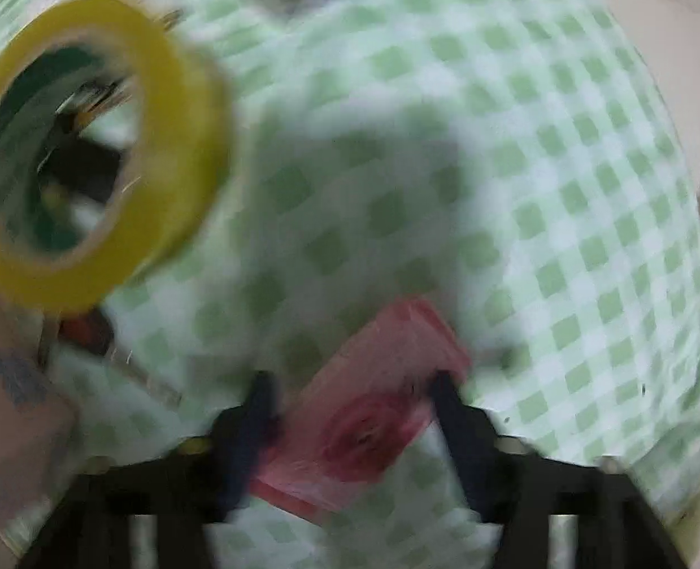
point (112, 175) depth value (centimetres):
10.0
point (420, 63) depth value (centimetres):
9.5
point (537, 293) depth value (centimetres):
10.2
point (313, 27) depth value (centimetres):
9.4
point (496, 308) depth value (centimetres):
10.2
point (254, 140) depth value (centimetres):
9.8
